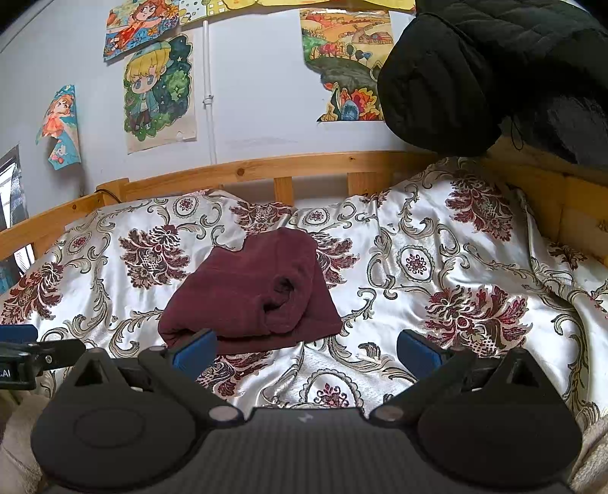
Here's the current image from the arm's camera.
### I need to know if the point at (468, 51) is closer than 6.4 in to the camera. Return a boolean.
False

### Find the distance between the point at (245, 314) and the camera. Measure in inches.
Looks like 16.3 in.

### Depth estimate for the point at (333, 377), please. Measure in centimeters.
That's 30.4 cm.

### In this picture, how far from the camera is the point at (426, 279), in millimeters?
450 mm.

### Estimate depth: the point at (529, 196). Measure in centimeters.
45.8 cm, roughly.

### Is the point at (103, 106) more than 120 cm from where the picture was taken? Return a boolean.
False

